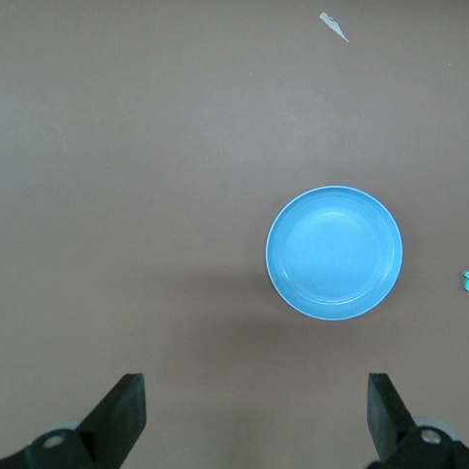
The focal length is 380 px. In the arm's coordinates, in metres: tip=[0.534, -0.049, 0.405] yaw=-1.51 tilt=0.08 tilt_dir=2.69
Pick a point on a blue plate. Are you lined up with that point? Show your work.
Blue plate: pixel (333, 248)
Going straight down, the gripper lands at: (284, 238)
Error right in the image ~ 0.072 m
Error up in the image ~ -0.016 m
Image right, in the arm's axes = (cos(yaw), sin(yaw)) = (cos(-1.51), sin(-1.51)) = (0.061, -0.998)
Image up, in the arm's axes = (-sin(yaw), cos(yaw)) = (0.998, 0.061)
Move = error right * image right + error up * image up = 0.072 * (0.061, -0.998) + (-0.016) * (0.998, 0.061) = (-0.012, -0.073) m
Goal = tip + move = (0.534, -0.049) + (-0.012, -0.073) = (0.522, -0.122) m
Length of the move = sqrt((-0.012)**2 + (-0.073)**2) = 0.074 m
Lined up (within 0.02 m)? 0.074 >= 0.02, so no
